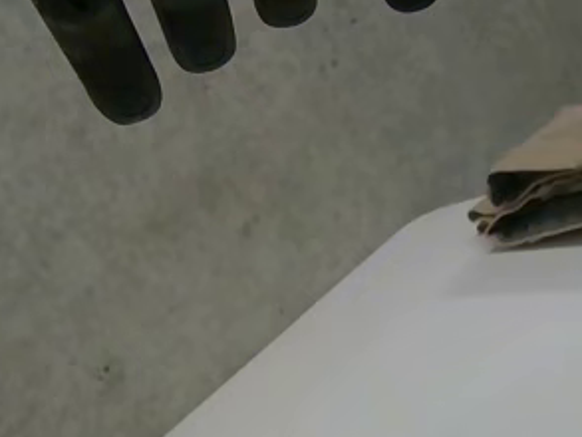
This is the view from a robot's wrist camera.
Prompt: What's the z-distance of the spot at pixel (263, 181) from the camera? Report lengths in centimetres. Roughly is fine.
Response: 84 centimetres

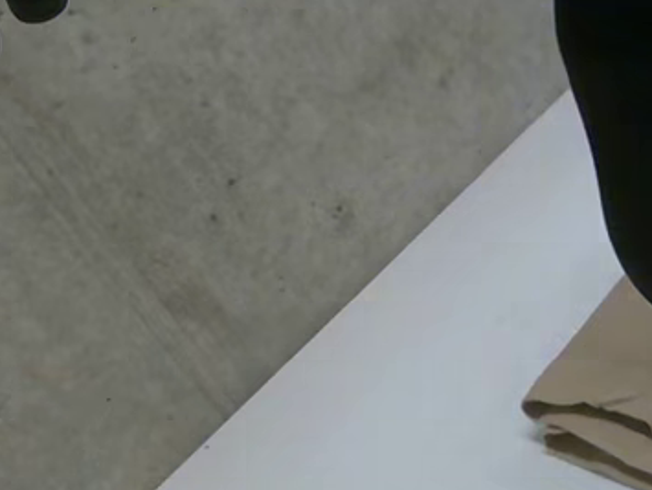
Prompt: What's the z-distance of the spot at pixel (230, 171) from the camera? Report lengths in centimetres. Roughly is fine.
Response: 69 centimetres

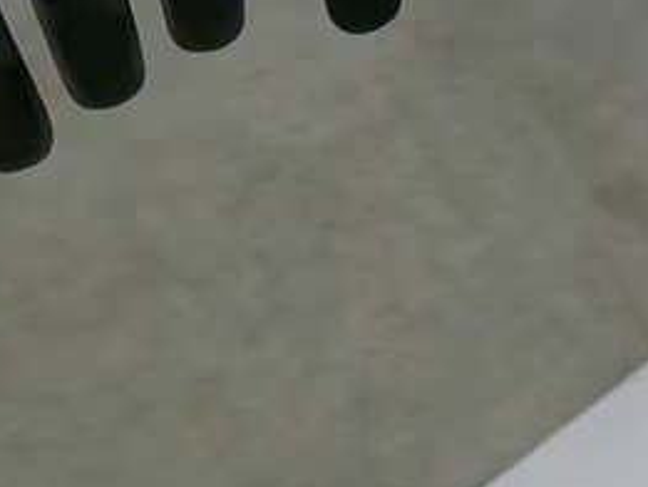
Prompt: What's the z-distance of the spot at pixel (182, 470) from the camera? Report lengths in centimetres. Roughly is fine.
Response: 65 centimetres

